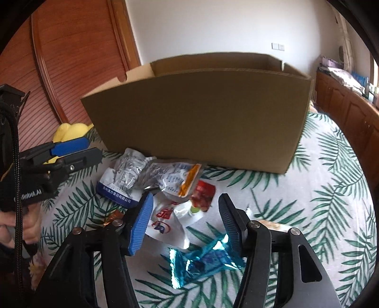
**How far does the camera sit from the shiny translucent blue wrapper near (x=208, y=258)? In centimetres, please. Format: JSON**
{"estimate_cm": 9.4}

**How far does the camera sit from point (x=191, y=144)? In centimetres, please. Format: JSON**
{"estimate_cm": 17.5}

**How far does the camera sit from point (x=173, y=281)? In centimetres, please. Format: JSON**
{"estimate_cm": 8.6}

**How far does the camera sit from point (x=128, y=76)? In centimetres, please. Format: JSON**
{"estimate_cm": 27.1}

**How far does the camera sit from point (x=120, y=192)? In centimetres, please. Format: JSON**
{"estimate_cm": 17.3}

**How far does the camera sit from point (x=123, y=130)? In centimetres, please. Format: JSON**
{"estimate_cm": 19.6}

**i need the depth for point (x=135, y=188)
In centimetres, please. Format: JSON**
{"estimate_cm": 18.0}

